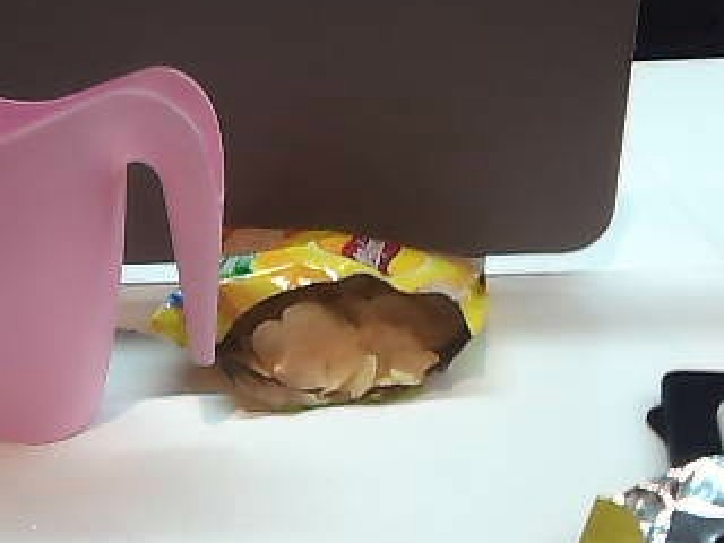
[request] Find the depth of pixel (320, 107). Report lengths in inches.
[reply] 30.0
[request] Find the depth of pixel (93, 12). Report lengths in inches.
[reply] 28.8
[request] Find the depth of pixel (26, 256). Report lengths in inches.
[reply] 21.1
